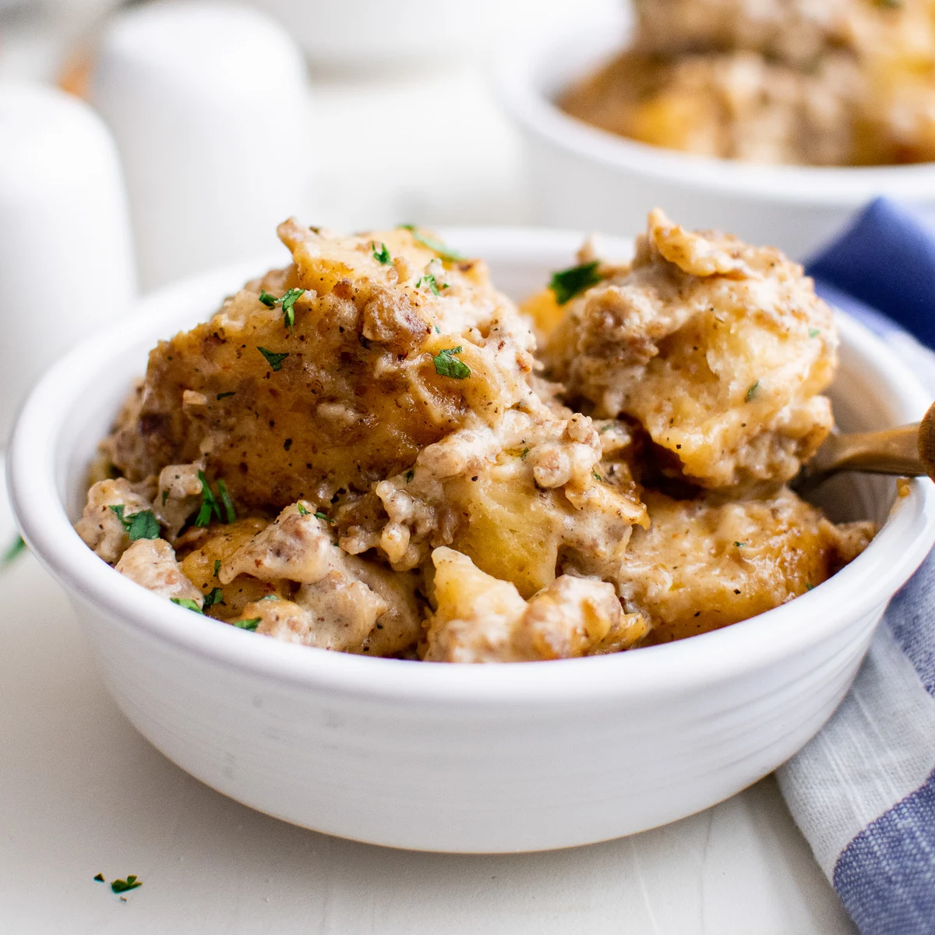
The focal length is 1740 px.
**Looking at this photo, what's the depth of the chopped parsley garnish at (x=433, y=244)?**
12 inches

**Checking: how far is the spot at pixel (x=335, y=270) from my camera right now?**
11 inches

**How much distance lies between the spoon handle at (x=871, y=453) and the chopped parsley garnish at (x=433, y=244), point to point?**
3 inches

**What is the direct line distance between the spot at pixel (x=517, y=394) and the spot at pixel (x=173, y=802)?**
3 inches

**In this image, is the spoon handle over 5 inches away from the camera? Return a boolean.**
True

